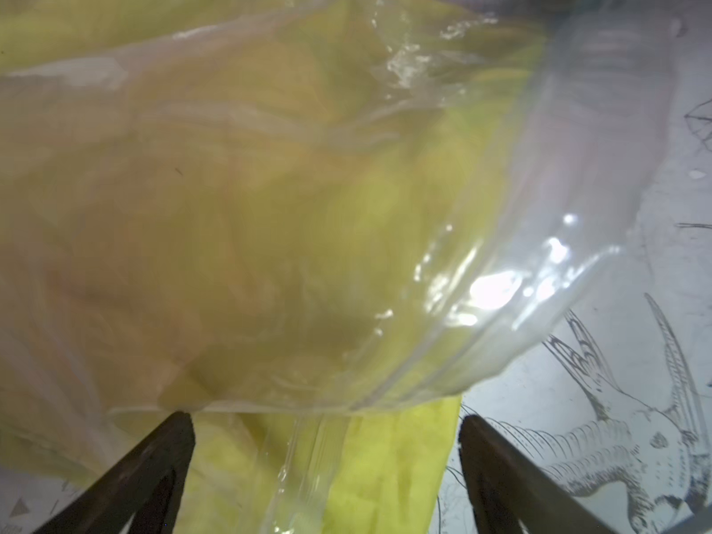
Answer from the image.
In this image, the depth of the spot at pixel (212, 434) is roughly 14.3 centimetres.
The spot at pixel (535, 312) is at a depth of 17.6 centimetres.
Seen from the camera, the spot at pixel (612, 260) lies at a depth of 17.6 centimetres.
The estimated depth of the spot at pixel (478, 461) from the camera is 8.9 centimetres.
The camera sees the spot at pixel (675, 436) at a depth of 18.3 centimetres.
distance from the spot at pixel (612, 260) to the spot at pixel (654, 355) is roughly 5.4 centimetres
